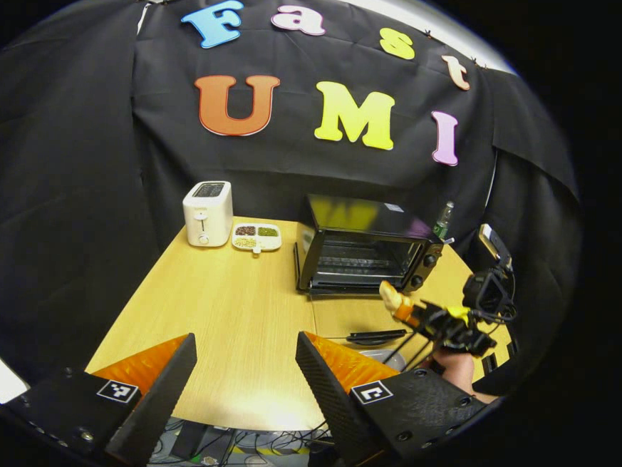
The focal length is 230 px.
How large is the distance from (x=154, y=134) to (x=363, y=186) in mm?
915

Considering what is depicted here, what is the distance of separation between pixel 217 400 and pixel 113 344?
0.24 m

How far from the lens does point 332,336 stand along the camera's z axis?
17.13 inches

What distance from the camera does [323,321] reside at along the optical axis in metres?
0.47

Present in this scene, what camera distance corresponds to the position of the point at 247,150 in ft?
2.71

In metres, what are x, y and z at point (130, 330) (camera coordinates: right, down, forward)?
(-0.342, 0.223, 0.303)

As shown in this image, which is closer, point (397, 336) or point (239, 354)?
point (239, 354)

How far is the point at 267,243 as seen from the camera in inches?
26.79

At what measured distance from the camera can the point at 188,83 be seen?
1.990 ft

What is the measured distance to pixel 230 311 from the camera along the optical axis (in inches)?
17.22

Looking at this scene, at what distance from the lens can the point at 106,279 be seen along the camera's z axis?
22.13 inches

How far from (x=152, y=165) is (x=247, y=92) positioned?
0.52 m

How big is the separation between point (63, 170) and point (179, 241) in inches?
18.80

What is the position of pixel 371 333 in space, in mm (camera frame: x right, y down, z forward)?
(133, 219, 406)

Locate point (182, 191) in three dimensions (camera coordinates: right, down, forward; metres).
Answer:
(-0.527, -0.210, 0.830)

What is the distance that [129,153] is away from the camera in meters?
0.60

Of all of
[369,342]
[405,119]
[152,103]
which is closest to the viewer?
[369,342]

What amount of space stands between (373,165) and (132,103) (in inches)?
41.54

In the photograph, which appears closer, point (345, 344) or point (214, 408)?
point (214, 408)

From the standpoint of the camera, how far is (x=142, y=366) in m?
0.07

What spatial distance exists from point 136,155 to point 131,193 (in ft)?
0.59

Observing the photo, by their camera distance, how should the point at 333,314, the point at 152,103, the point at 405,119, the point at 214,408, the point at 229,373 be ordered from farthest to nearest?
the point at 405,119 > the point at 152,103 > the point at 333,314 > the point at 229,373 > the point at 214,408

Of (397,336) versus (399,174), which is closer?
(397,336)
